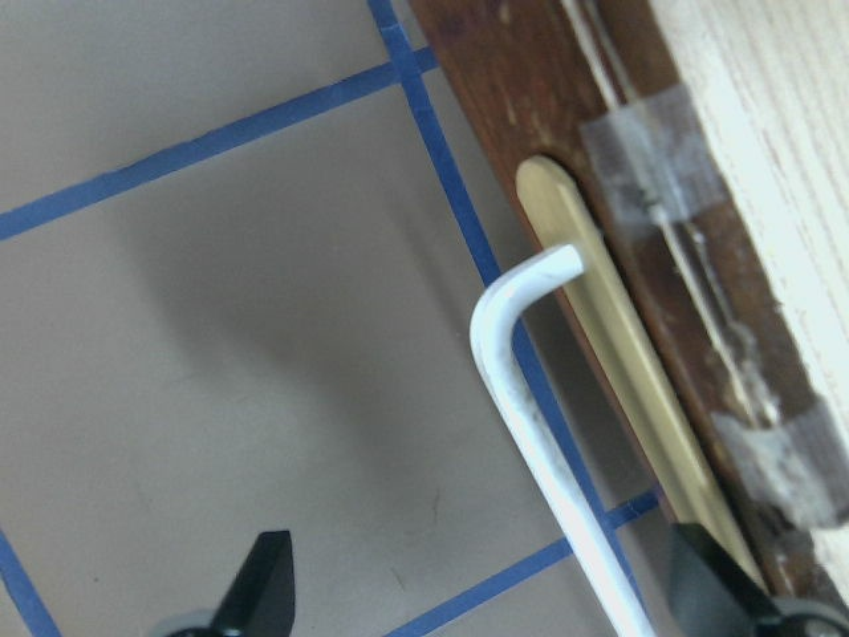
Is the white bent handle less than 3 cm from the gripper's fingertips? Reply YES or NO. Answer: NO
